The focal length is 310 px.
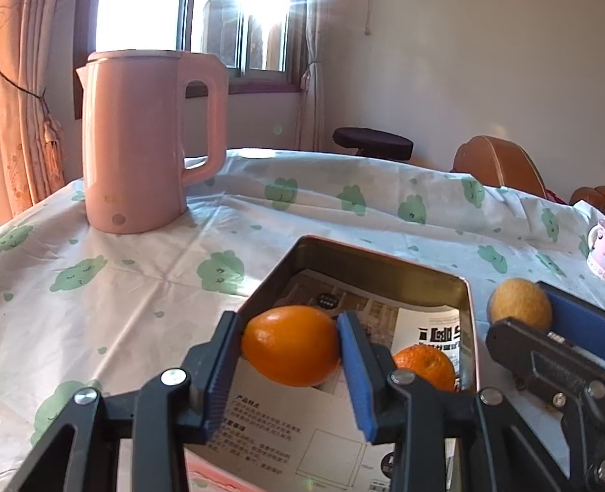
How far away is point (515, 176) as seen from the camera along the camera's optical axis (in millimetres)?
1120

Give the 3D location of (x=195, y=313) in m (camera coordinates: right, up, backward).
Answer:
(-0.083, -0.053, -0.224)

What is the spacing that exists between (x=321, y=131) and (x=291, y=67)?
574 mm

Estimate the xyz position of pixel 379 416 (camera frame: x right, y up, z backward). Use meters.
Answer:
(0.020, -0.044, -0.068)

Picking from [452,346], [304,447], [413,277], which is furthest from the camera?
[413,277]

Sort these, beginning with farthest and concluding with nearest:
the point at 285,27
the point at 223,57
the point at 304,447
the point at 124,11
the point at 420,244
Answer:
the point at 285,27
the point at 223,57
the point at 124,11
the point at 420,244
the point at 304,447

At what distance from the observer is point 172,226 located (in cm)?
34.1

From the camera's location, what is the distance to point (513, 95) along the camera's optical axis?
178.3 centimetres

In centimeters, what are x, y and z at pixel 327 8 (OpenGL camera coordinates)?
(21.4, 181.5, -179.8)

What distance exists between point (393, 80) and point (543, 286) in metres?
2.54

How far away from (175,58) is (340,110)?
2.38 metres

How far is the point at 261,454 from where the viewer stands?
13.6 cm

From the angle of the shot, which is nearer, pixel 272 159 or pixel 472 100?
pixel 272 159

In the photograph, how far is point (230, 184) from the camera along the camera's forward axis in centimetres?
40.9

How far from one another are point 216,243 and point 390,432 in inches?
10.97

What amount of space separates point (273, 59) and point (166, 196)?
2.00 meters

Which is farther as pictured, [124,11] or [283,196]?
[124,11]

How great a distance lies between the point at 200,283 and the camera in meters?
0.26

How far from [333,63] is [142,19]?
1.74 m

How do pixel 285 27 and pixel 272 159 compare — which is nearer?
pixel 272 159

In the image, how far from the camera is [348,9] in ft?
6.42

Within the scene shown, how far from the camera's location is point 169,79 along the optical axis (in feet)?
0.90

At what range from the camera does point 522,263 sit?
34.4 cm
